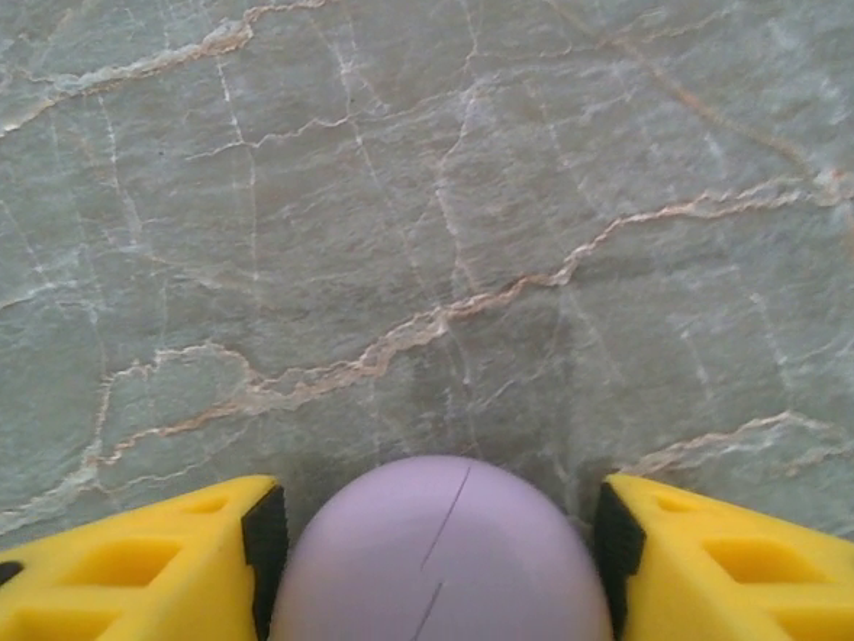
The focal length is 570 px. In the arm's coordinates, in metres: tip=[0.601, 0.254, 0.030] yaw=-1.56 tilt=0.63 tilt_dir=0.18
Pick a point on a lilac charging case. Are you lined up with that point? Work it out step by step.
Lilac charging case: at (440, 576)
Going straight down, the gripper lands at: (440, 501)
Error right in the image: about 0.002 m
Error up in the image: about -0.009 m
Image right, in the arm's axes = (cos(yaw), sin(yaw)) = (cos(-1.56), sin(-1.56)) = (0.011, -1.000)
Image up, in the arm's axes = (-sin(yaw), cos(yaw)) = (1.000, 0.011)
Move = error right * image right + error up * image up = 0.002 * (0.011, -1.000) + (-0.009) * (1.000, 0.011) = (-0.009, -0.002) m
New position = tip + move = (0.601, 0.254) + (-0.009, -0.002) = (0.592, 0.252) m
Length of the move = sqrt((-0.009)^2 + (-0.002)^2) = 0.009 m
Lined up (within 0.02 m)? 0.009 < 0.02, so yes
